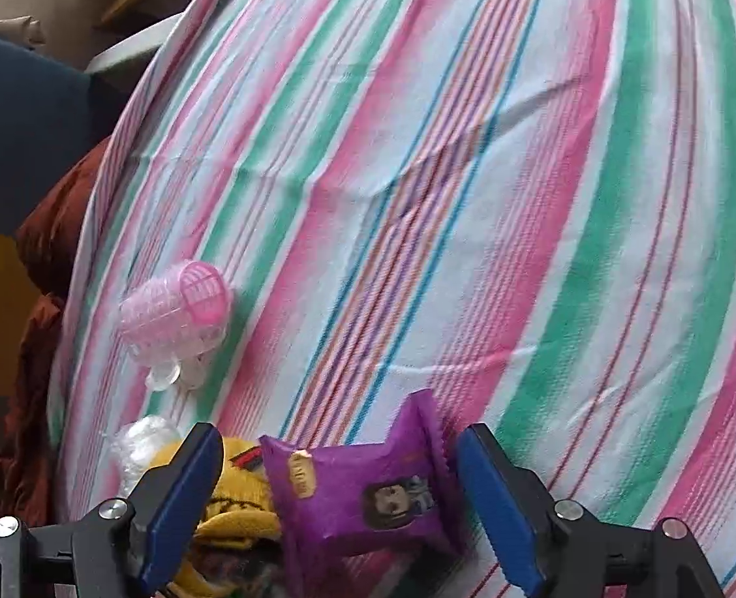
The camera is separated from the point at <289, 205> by 0.192 metres.
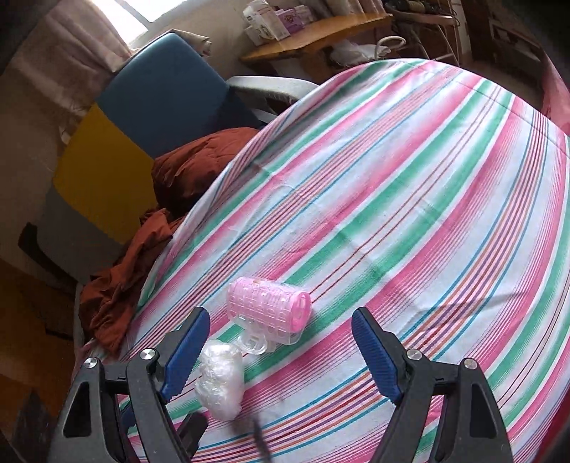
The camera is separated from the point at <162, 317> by 0.265 metres.
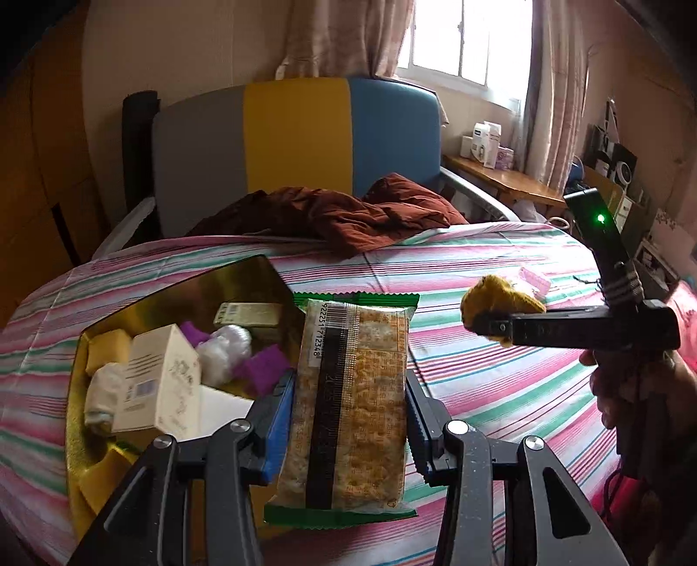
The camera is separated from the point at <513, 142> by 1.187 metres.
